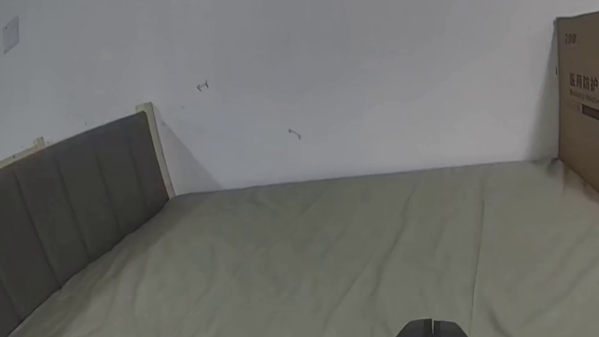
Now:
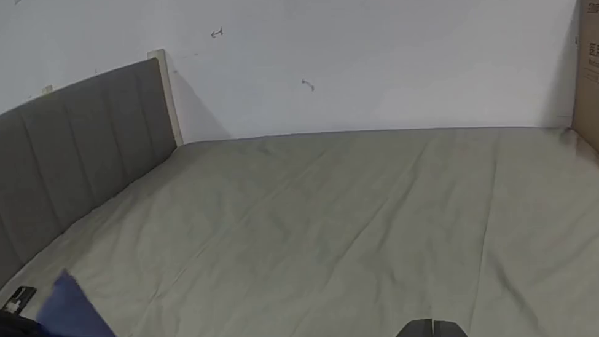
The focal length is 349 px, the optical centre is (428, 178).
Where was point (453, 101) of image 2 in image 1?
[439, 142]
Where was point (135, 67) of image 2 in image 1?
[124, 121]
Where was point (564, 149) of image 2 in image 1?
[552, 180]
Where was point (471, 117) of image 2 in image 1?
[458, 156]
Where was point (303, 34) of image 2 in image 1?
[287, 84]
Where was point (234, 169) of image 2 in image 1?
[226, 221]
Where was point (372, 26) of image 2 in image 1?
[354, 72]
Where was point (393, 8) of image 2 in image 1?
[374, 53]
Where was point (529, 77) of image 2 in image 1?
[512, 112]
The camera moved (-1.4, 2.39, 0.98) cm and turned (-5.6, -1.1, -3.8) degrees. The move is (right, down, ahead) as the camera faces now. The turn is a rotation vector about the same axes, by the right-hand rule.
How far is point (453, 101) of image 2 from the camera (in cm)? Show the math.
Same point in image 1: (439, 142)
Lens distortion: small
Without the rotation = (439, 142) rotated by (5.6, 1.1, 3.8) degrees = (449, 108)
Parallax in y = 108 - 101 = 7 px, too small to triangulate
Depth by eye ~ 116.4 cm
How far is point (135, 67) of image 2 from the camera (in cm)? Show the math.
Same point in image 1: (124, 121)
Lens distortion: too large to triangulate
Depth by eye ~ 88.1 cm
